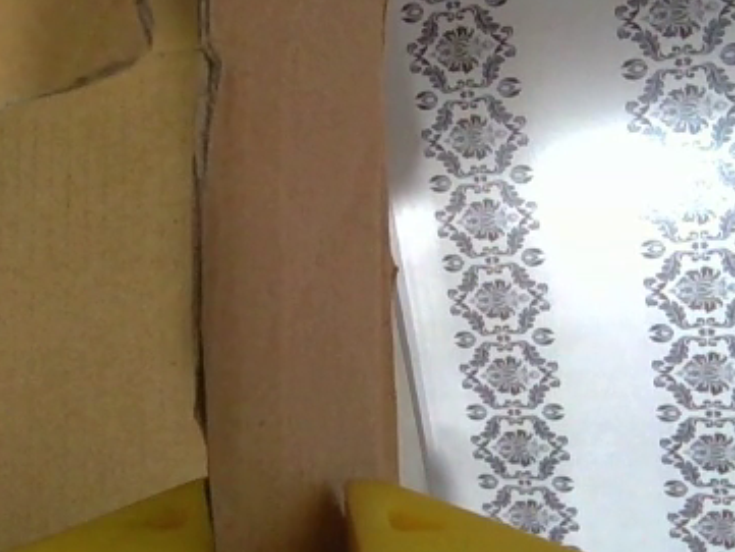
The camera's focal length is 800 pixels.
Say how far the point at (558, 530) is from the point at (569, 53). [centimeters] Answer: about 35.6 cm
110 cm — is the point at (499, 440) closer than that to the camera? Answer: yes
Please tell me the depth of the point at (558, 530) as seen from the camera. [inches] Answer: about 25.2 in
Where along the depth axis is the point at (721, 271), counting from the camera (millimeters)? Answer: about 538 mm
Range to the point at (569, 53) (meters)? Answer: about 0.515 m
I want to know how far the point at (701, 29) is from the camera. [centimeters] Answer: about 48.9 cm
